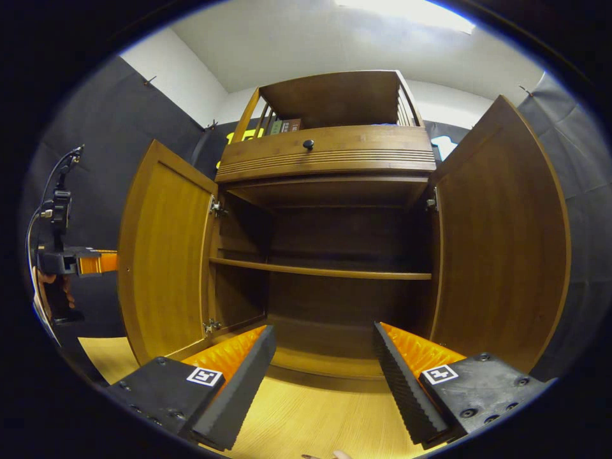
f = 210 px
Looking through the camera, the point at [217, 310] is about 50.0 cm away.
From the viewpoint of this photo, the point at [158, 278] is 31.5 cm away.
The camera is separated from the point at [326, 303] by 73.3 cm.
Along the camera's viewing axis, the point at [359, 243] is 71.2 cm out.
